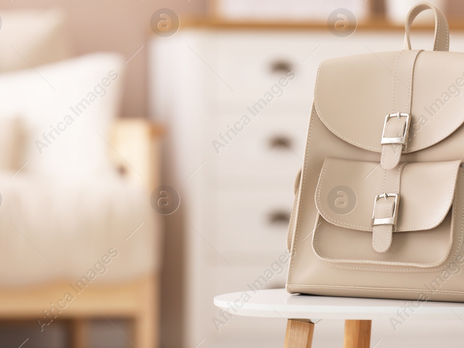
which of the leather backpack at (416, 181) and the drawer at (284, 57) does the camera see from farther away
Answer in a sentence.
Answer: I think the drawer.
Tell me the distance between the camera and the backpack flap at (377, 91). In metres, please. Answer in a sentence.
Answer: It's about 1.39 m away.
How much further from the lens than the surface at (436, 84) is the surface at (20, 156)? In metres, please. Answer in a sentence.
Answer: Depth difference is 0.92 m.
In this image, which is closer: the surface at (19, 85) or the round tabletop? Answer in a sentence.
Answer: Pretty sure it's the round tabletop.
